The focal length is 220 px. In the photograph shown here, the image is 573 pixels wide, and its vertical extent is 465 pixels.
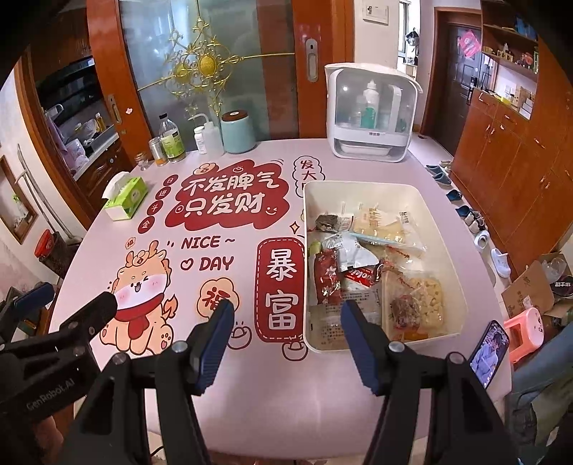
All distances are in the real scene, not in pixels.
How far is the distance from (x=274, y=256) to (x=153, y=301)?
0.263m

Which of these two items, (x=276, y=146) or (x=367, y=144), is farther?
(x=276, y=146)

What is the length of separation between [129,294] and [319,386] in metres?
0.419

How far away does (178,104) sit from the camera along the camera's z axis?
634 mm

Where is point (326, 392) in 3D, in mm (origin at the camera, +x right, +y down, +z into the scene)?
(57, 215, 266)

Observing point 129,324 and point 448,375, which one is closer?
point 448,375

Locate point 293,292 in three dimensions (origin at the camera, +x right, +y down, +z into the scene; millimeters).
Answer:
(10, 80, 373)

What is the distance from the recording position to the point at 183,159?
2.376 ft

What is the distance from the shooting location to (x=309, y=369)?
290 mm

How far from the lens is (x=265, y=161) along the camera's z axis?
0.643 meters

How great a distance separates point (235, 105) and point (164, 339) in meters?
0.770

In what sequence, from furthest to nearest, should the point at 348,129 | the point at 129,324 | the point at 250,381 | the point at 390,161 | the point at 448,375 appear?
1. the point at 390,161
2. the point at 348,129
3. the point at 129,324
4. the point at 250,381
5. the point at 448,375

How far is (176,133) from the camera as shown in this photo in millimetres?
647

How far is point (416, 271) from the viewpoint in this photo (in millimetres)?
372

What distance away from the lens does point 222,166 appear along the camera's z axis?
0.649m

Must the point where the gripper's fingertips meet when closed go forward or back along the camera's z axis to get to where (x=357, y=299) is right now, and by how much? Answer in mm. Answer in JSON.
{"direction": "forward", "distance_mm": 176}

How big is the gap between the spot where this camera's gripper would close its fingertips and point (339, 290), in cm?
19.3

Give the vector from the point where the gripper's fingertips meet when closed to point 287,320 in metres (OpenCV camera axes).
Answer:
(0.000, 0.084, 0.214)

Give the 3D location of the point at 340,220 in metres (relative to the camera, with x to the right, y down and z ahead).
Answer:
(0.111, -0.054, 0.451)

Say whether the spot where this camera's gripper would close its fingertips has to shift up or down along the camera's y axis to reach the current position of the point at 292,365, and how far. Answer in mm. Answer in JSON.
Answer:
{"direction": "down", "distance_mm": 144}

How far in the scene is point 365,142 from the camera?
557 mm

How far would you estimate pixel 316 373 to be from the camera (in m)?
0.286

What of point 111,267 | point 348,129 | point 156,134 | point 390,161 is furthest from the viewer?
point 156,134

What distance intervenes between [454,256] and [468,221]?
5.041ft

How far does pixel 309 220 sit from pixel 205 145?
1.631 ft

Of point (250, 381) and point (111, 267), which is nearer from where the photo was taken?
point (250, 381)

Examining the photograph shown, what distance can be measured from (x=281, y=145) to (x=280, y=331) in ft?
2.036
